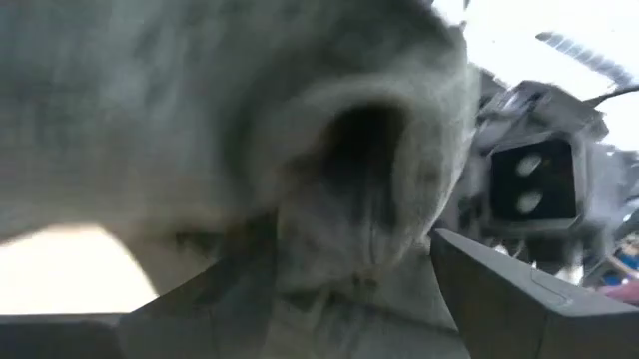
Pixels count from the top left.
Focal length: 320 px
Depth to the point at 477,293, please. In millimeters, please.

79 mm

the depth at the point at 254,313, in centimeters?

8.0 cm

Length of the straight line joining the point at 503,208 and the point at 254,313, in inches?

5.4 in

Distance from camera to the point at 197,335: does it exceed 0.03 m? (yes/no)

yes

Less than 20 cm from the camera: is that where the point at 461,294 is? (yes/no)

yes

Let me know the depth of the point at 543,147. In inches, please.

6.1 in

